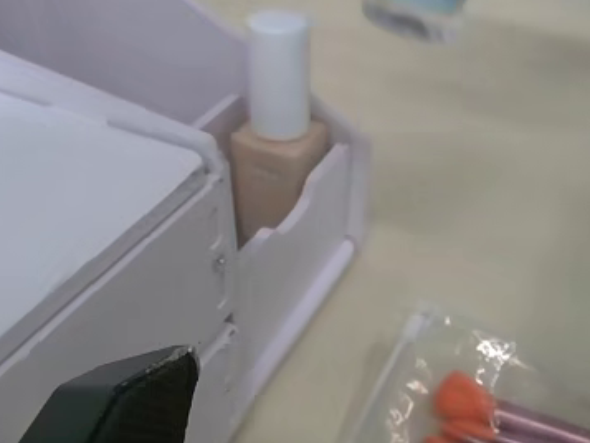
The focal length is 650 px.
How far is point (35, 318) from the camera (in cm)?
12.4
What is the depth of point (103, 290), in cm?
13.6
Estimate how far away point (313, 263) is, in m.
0.276
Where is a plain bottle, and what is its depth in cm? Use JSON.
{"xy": [281, 144], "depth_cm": 25.4}
